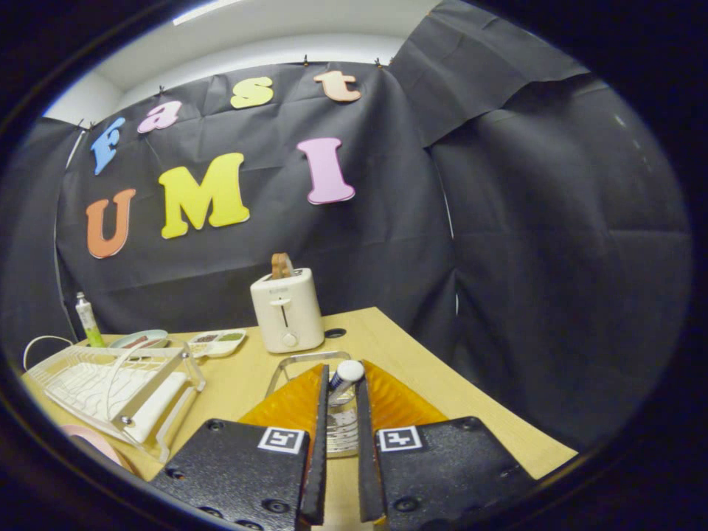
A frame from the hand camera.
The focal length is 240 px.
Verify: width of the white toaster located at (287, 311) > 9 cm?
Yes.
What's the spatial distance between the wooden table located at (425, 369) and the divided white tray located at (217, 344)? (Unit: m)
Roughly 0.474 m.
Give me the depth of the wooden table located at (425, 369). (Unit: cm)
Roughly 32.0 cm.
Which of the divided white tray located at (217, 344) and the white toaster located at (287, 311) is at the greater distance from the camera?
The divided white tray.
